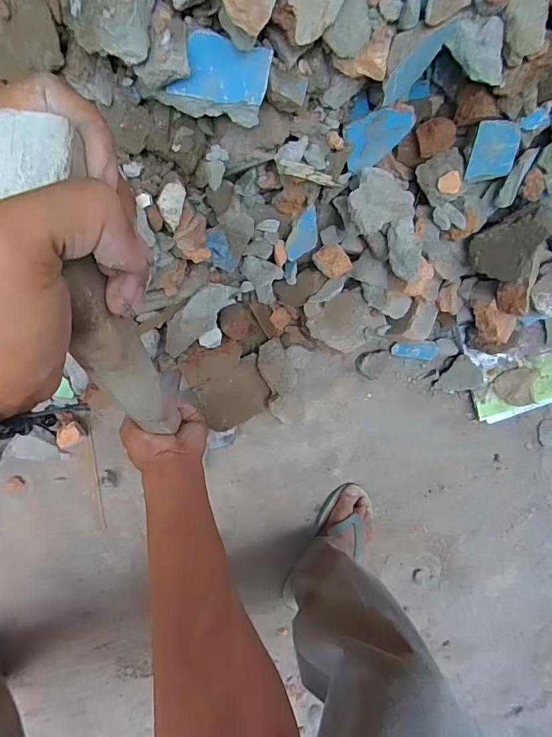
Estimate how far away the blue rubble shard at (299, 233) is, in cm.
69.6
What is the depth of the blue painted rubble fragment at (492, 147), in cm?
59.5
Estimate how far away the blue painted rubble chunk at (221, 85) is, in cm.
49.0
